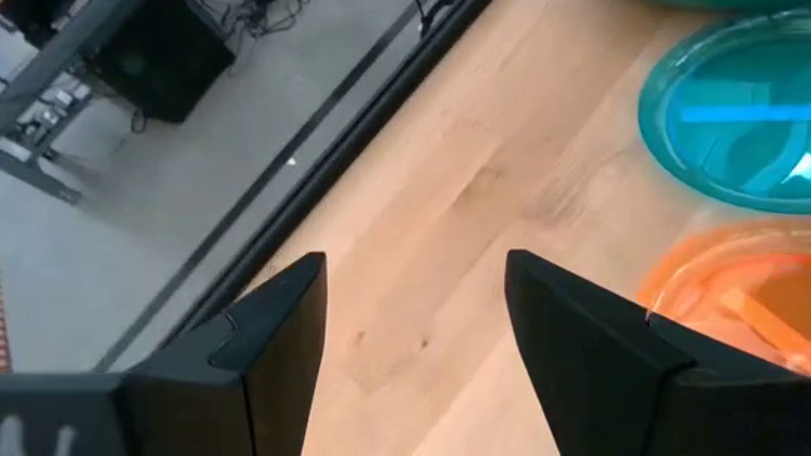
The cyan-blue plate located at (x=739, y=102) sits 0.321 meters from the gripper's fingertips.
